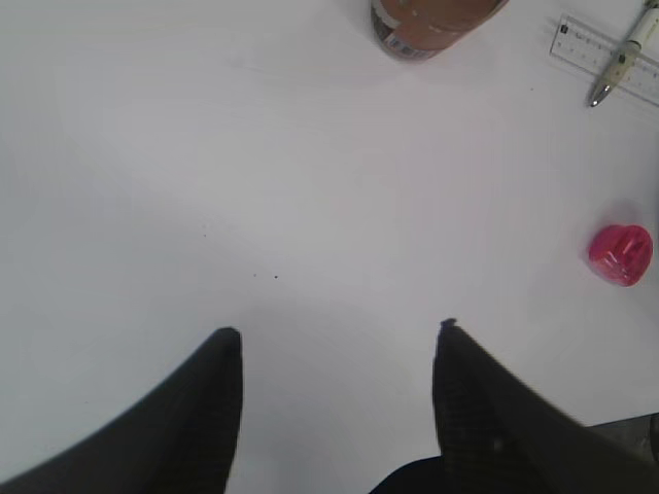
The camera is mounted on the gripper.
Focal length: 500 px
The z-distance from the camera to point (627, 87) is 0.361 metres.
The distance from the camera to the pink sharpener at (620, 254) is 0.346 metres.
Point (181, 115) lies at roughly 0.297 metres from the camera.
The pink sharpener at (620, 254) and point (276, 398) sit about 0.248 metres from each other.
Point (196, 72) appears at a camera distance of 0.298 metres.
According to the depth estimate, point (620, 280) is 0.354 metres from the camera.
